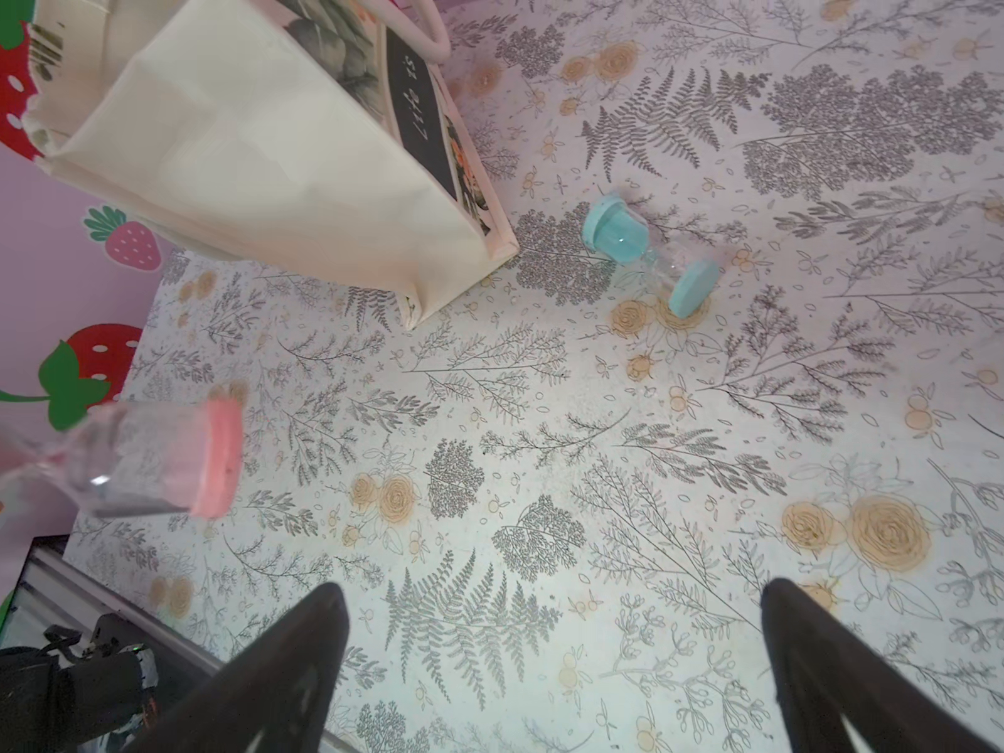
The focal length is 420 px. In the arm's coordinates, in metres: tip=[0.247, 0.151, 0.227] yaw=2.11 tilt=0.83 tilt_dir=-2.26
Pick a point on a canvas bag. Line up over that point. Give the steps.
Canvas bag: at (263, 123)
Where the gripper would land: (665, 545)
Error right in the image ≈ -0.167 m
Error up in the image ≈ 0.200 m
Image right, in the arm's axes = (cos(yaw), sin(yaw)) = (cos(2.11), sin(2.11)) = (-0.513, 0.858)
Image up, in the arm's axes = (-sin(yaw), cos(yaw)) = (-0.858, -0.513)
Move = error right × image right + error up × image up = -0.167 × (-0.513, 0.858) + 0.200 × (-0.858, -0.513) = (-0.086, -0.246) m
Goal = tip + move = (0.247, 0.151) + (-0.086, -0.246) = (0.161, -0.095) m
Distance to move = √((-0.086)² + (-0.246)²) = 0.261 m
Lined up before the move (within 0.02 m)? 0.261 ≥ 0.02, so no
